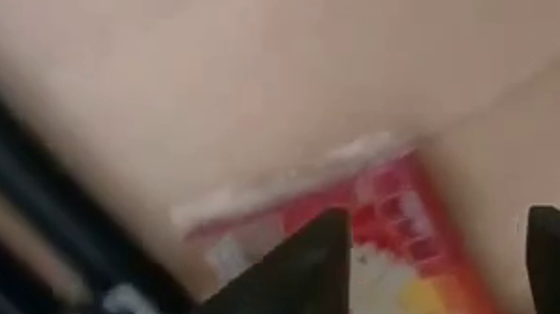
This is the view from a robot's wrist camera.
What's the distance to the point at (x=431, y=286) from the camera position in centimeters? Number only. 23.0
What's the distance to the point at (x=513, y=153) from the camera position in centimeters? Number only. 21.7
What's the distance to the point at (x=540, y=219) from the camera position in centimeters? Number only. 9.6
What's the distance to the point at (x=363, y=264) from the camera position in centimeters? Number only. 23.4
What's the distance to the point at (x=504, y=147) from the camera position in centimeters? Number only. 21.7
